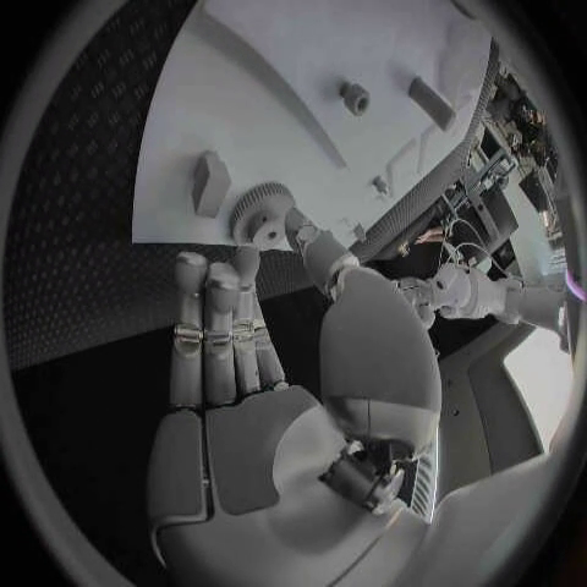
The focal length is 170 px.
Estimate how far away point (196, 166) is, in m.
0.078
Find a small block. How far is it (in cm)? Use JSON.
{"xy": [209, 182], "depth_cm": 6.5}
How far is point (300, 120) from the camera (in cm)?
8.6
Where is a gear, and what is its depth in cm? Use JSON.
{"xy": [261, 214], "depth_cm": 12.0}
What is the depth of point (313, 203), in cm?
16.9
